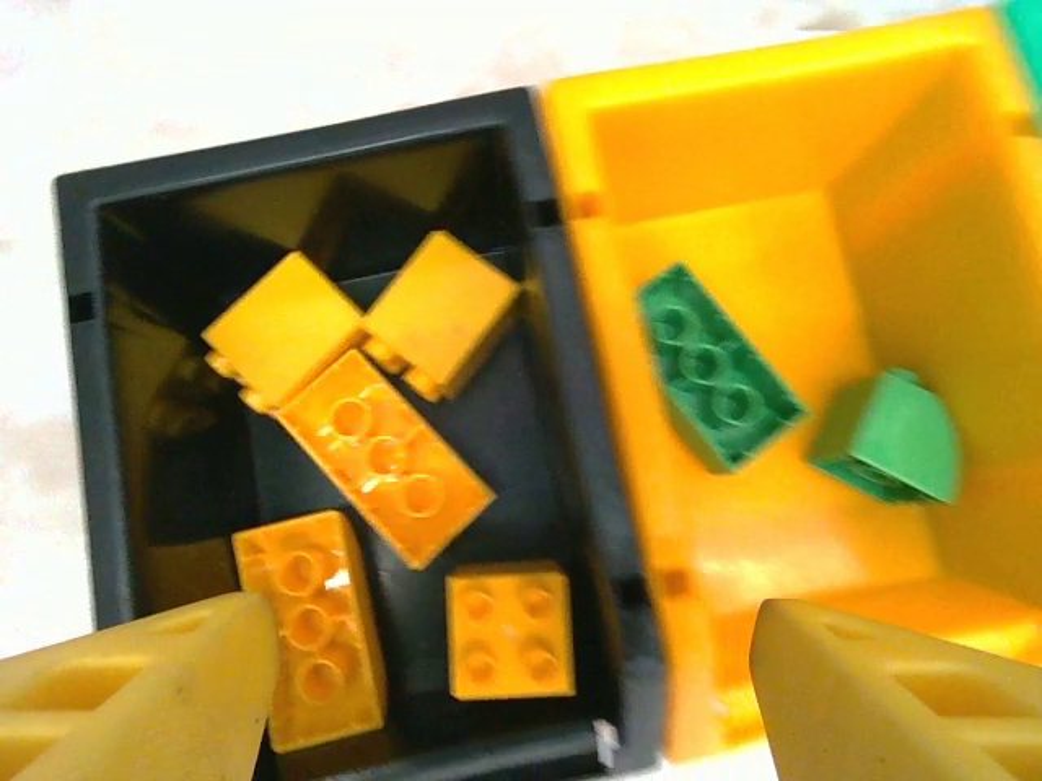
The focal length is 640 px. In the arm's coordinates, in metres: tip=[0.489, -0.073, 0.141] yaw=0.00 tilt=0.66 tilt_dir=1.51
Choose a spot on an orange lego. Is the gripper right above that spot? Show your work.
Orange lego: at (508, 609)
Spot straight below the gripper: (500, 581)
Gap right in the picture ~ 0.002 m
Gap up in the picture ~ -0.007 m
Picture right, in the arm's axes = (cos(yaw), sin(yaw)) = (cos(0.00), sin(0.00)) = (1.000, 0.000)
Picture up, in the arm's axes = (-sin(yaw), cos(yaw)) = (0.000, 1.000)
Move = gap right * picture right + gap up * picture up = 0.002 * (1.000, 0.000) + (-0.007) * (0.000, 1.000) = (0.002, -0.007) m
Target = tip + move = (0.489, -0.073) + (0.002, -0.007) = (0.491, -0.080) m
Distance to move = sqrt(0.002**2 + (-0.007)**2) = 0.007 m
Lined up (within 0.02 m)? 0.007 < 0.02, so yes
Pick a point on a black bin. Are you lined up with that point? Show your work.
Black bin: at (168, 236)
Spot straight below the gripper: (500, 581)
Gap right in the picture ~ -0.091 m
Gap up in the picture ~ 0.091 m
Picture right, in the arm's axes = (cos(yaw), sin(yaw)) = (cos(0.00), sin(0.00)) = (1.000, 0.000)
Picture up, in the arm's axes = (-sin(yaw), cos(yaw)) = (0.000, 1.000)
Move = gap right * picture right + gap up * picture up = -0.091 * (1.000, 0.000) + 0.091 * (0.000, 1.000) = (-0.091, 0.091) m
Target = tip + move = (0.489, -0.073) + (-0.091, 0.091) = (0.398, 0.018) m
Distance to move = sqrt((-0.091)**2 + 0.091**2) = 0.129 m
Lined up (within 0.02 m)? 0.129 >= 0.02, so no
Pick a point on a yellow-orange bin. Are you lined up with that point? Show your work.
Yellow-orange bin: at (840, 183)
Spot straight below the gripper: (500, 581)
Gap right in the picture ~ 0.119 m
Gap up in the picture ~ 0.134 m
Picture right, in the arm's axes = (cos(yaw), sin(yaw)) = (cos(0.00), sin(0.00)) = (1.000, 0.000)
Picture up, in the arm's axes = (-sin(yaw), cos(yaw)) = (0.000, 1.000)
Move = gap right * picture right + gap up * picture up = 0.119 * (1.000, 0.000) + 0.134 * (0.000, 1.000) = (0.119, 0.134) m
Target = tip + move = (0.489, -0.073) + (0.119, 0.134) = (0.608, 0.061) m
Distance to move = sqrt(0.119**2 + 0.134**2) = 0.179 m
Lined up (within 0.02 m)? 0.179 >= 0.02, so no
